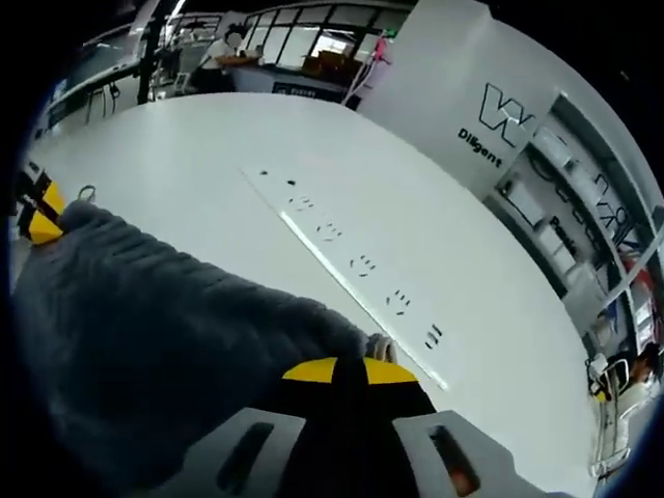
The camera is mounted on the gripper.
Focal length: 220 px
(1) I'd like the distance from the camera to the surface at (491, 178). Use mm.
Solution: 1714 mm.
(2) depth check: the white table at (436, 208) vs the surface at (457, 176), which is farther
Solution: The surface at (457, 176).
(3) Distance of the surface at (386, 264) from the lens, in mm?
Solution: 193 mm.
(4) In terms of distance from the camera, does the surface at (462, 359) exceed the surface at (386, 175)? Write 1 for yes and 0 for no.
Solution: 0
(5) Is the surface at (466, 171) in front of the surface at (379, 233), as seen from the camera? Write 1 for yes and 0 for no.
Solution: 0
